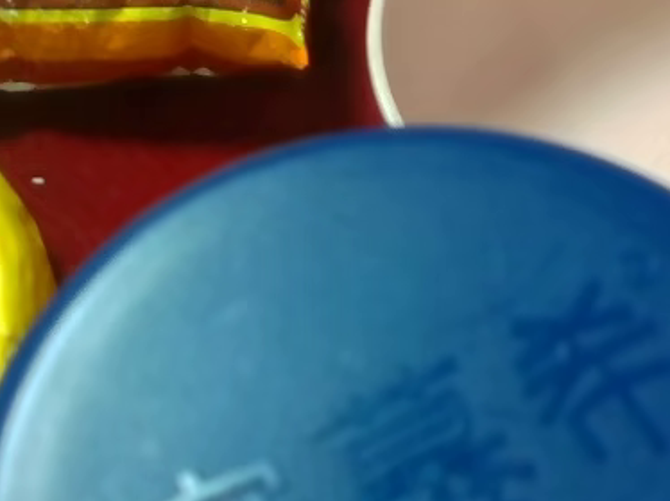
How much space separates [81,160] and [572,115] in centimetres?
14.0

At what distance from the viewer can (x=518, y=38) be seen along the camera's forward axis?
0.278 m

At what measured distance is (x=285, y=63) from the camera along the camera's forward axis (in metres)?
0.294

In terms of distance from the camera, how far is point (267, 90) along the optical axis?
324 mm

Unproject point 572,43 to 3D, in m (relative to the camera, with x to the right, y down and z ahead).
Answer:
(0.062, -0.053, 0.287)

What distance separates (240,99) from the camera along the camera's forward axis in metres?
0.324

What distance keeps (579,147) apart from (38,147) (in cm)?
15.6

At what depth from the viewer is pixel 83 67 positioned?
313 mm

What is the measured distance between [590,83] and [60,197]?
15.0 cm

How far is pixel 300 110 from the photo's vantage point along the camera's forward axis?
1.043 feet

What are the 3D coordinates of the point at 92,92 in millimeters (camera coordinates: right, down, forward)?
(-73, -47, 335)

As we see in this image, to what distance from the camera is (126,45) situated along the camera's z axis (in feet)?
0.997

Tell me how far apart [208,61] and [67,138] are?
5.3 centimetres

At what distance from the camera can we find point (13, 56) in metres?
0.315

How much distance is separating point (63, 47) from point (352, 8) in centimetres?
8.6

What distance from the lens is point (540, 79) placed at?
284mm

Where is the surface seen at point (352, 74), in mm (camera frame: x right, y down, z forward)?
(5, -51, 323)

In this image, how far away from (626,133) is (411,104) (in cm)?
7.5
